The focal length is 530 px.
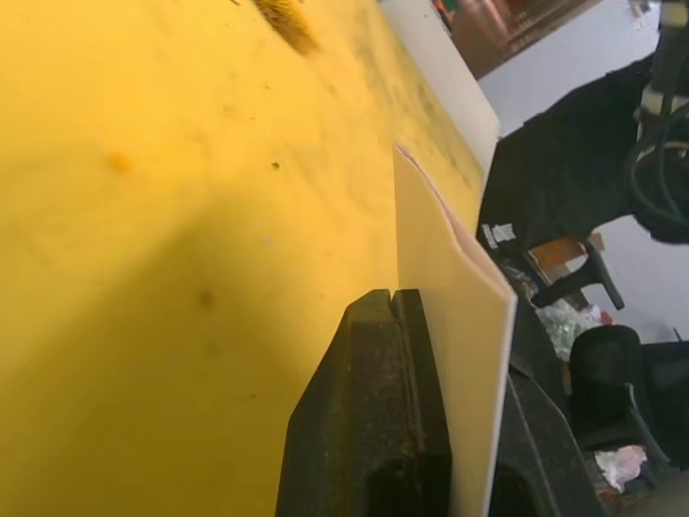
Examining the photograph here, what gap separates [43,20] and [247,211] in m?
0.065

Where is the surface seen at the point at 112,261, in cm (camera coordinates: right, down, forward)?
(-4.7, 0.1, 10.9)

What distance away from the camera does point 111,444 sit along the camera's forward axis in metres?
0.092

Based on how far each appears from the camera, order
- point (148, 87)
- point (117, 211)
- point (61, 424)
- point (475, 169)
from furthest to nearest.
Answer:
point (475, 169), point (148, 87), point (117, 211), point (61, 424)

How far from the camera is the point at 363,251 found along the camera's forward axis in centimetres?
19.4

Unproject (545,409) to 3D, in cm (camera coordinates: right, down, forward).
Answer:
(2.5, 1.9, 6.4)

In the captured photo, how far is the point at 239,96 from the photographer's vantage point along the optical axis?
172mm

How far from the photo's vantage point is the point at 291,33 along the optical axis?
0.223 metres

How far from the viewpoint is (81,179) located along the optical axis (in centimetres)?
11.1

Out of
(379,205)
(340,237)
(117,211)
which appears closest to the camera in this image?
(117,211)

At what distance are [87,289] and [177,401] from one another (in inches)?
1.11

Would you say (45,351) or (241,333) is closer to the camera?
(45,351)

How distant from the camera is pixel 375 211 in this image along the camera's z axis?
0.704ft

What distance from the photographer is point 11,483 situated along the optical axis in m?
0.079

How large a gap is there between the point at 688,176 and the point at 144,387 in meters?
0.348

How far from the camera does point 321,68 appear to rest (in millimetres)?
233

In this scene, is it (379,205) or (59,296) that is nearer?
(59,296)

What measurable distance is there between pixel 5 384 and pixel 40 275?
0.81 inches

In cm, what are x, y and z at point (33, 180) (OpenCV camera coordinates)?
(-6.0, -1.5, 10.3)

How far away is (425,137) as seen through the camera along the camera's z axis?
309 mm

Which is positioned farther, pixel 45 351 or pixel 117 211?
pixel 117 211

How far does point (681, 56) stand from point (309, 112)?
0.241 m
